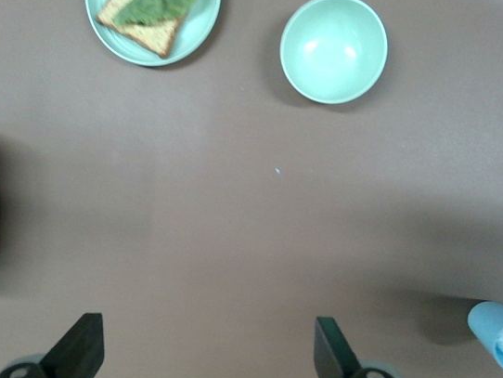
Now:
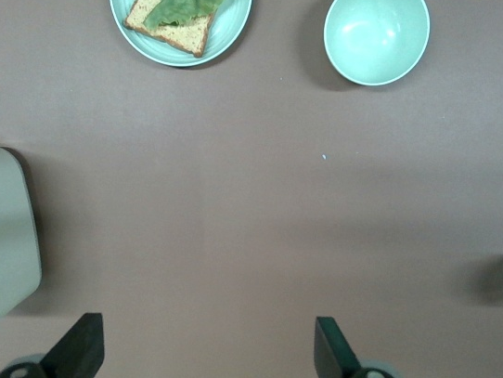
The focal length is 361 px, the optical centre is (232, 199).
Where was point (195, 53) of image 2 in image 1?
[159, 54]
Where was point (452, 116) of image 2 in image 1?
[411, 145]
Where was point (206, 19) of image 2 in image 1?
[174, 23]
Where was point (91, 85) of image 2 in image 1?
[61, 75]
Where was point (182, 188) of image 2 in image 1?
[135, 184]
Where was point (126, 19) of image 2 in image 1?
[98, 15]
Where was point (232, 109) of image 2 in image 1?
[191, 112]
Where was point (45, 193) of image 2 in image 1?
[5, 173]
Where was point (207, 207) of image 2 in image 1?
[157, 207]
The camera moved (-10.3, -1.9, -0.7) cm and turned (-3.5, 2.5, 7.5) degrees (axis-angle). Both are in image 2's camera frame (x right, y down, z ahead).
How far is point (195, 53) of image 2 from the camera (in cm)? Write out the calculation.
In image 1: (159, 54)
Lens distortion: small
With the camera's turn undone = (159, 54) rotated by (3.5, -2.5, -7.5) degrees = (120, 38)
Shift in x = 120 - 195 = -75 px
Pixels from centre = 120 - 232 = -112 px
Depth = (focal length * move right - pixels from centre * move ahead) / shift = (361 * (-10.3) - (-112) * (-0.7)) / (-75) = (-3718.3 - 78.4) / (-75) = -3796.7 / (-75) = 50.6 cm
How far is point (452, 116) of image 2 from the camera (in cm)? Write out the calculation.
In image 1: (411, 145)
Lens distortion: small
With the camera's turn undone = (411, 145) rotated by (3.5, -2.5, -7.5) degrees = (384, 102)
Shift in x = 384 - 452 = -68 px
Pixels from centre = 384 - 232 = 152 px
Depth = (focal length * move right - pixels from centre * move ahead) / shift = (361 * (-10.3) - 152 * (-0.7)) / (-68) = (-3718.3 - (-106.4)) / (-68) = -3611.9 / (-68) = 53.1 cm
